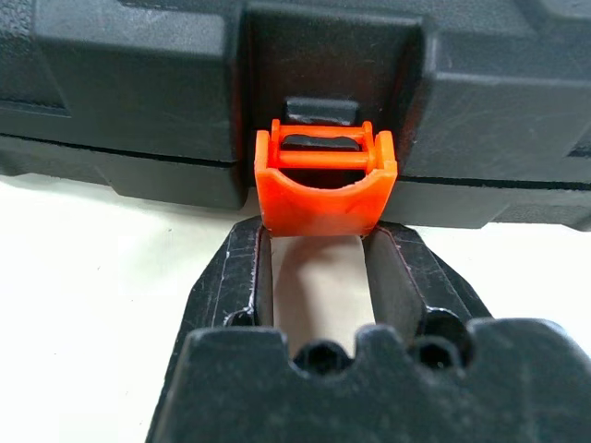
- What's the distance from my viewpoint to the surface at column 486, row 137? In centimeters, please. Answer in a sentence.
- In this image, the depth of the surface at column 486, row 137 is roughly 7.6cm.
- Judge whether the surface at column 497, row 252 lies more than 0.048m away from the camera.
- Yes
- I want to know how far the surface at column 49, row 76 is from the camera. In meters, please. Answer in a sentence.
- From the lens, the surface at column 49, row 76 is about 0.074m away.
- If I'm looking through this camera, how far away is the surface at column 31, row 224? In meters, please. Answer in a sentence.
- The range from the camera to the surface at column 31, row 224 is 0.107m.
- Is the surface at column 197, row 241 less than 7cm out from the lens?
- No
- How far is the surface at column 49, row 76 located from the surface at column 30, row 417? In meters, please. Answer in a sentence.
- The distance separating the surface at column 49, row 76 and the surface at column 30, row 417 is roughly 0.075m.
